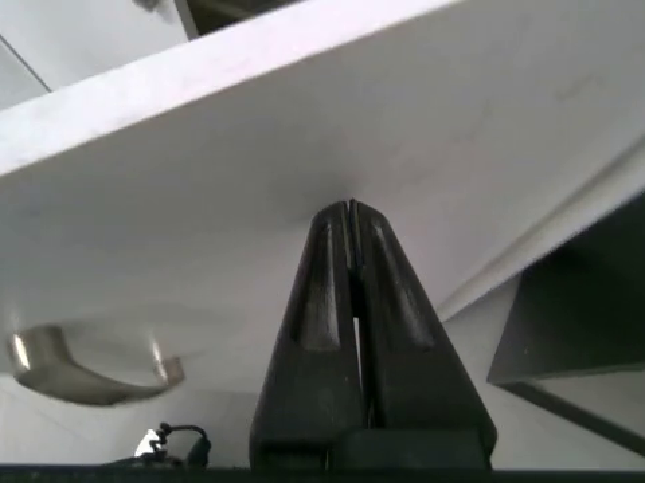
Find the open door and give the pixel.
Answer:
(292, 134)

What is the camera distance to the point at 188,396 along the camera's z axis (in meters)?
0.883

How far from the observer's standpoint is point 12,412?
0.907 m

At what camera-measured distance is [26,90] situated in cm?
114.6

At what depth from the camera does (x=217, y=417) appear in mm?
868

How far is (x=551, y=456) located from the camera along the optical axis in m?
0.784
